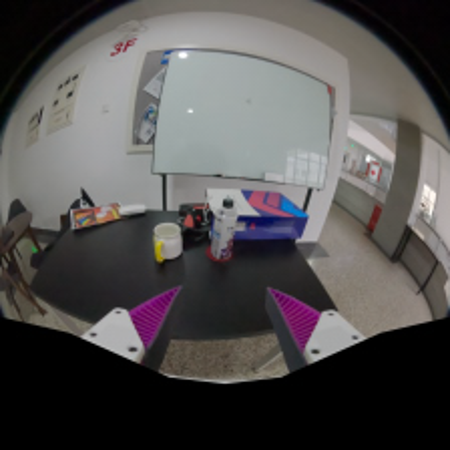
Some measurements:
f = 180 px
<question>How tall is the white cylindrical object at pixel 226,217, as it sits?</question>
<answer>About 178 mm</answer>
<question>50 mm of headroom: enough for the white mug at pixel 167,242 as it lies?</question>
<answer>No</answer>
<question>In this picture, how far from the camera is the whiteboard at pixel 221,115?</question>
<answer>About 903 mm</answer>
